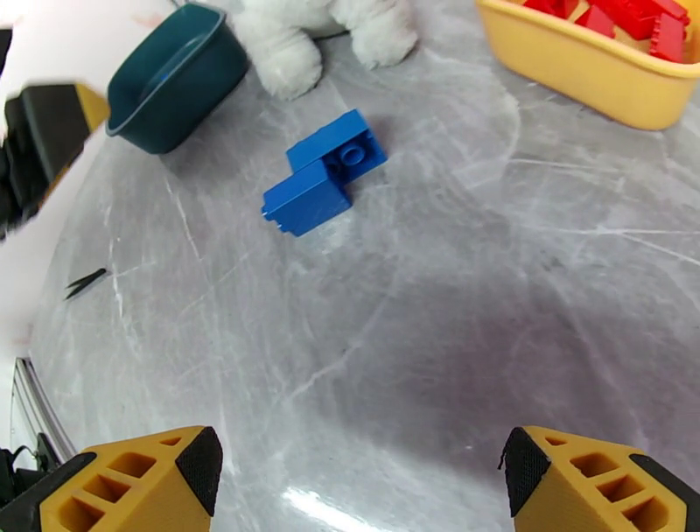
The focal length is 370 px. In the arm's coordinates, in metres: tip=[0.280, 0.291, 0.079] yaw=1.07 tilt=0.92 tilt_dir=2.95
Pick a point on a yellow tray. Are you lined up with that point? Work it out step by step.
Yellow tray: pixel (595, 74)
Spot straight below the gripper: (425, 433)
Offset right in the image ≈ 0.114 m
Offset up in the image ≈ 0.152 m
Image right, in the arm's axes = (cos(yaw), sin(yaw)) = (cos(1.07), sin(1.07)) = (0.480, 0.877)
Image up, in the arm's axes = (-sin(yaw), cos(yaw)) = (-0.877, 0.480)
Move = offset right * image right + offset up * image up = 0.114 * (0.480, 0.877) + 0.152 * (-0.877, 0.480) = (-0.079, 0.173) m
Goal = tip + move = (0.280, 0.291) + (-0.079, 0.173) = (0.201, 0.464) m
Length of the move = sqrt((-0.079)^2 + 0.173^2) = 0.190 m
Lined up (within 0.02 m)? 0.190 >= 0.02, so no
